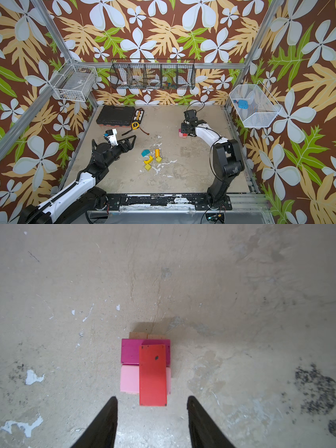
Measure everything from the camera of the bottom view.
<question>What's the left-right separation from the fingertips to the red block at 152,375, in inches? Answer in JSON. Use signs: + is right.</question>
<answer>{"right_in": 0.1}</answer>
<question>How deep is the red block at 152,375 relative to the fingertips, in the gripper's pointing direction, in inches? Answer in JSON.</question>
<answer>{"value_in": 1.8}</answer>
